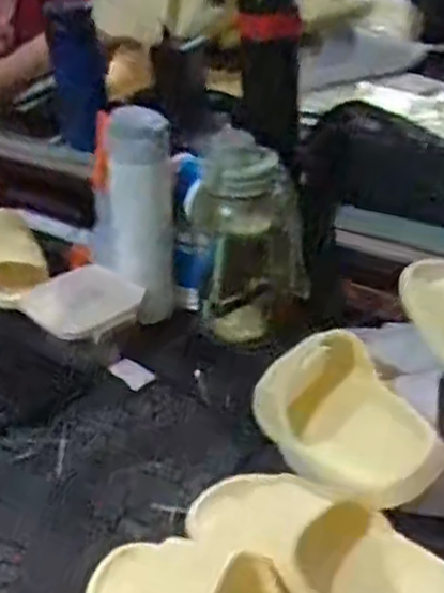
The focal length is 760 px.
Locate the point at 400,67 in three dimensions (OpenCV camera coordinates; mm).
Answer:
(251, -320, 1092)

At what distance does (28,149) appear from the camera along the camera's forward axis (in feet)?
3.592

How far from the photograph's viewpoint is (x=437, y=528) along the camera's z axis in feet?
1.931

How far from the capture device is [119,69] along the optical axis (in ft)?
3.622

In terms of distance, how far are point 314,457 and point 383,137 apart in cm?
37.7

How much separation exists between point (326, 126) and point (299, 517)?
1.437ft

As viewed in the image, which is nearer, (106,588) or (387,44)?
(106,588)

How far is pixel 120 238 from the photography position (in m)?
0.867

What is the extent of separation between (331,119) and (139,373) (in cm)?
34.4

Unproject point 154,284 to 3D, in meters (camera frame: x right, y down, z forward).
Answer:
(-0.079, -0.014, 0.898)

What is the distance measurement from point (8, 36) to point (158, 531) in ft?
3.941

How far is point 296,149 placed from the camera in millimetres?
838

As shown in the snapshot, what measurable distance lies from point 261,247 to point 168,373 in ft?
0.525

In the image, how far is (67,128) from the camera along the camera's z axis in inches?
40.88

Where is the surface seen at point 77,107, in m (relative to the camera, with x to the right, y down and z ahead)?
(-0.183, -0.239, 0.985)

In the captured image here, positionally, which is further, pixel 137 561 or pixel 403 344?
pixel 403 344

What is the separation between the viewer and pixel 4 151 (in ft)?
3.641

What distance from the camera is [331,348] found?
2.260 feet

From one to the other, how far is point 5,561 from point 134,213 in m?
0.397

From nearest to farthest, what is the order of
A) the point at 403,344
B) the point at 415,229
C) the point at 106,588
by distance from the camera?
the point at 106,588 → the point at 403,344 → the point at 415,229

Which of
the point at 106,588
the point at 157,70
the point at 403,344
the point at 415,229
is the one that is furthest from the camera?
the point at 157,70

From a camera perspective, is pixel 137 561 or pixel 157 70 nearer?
pixel 137 561

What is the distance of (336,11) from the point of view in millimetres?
1219
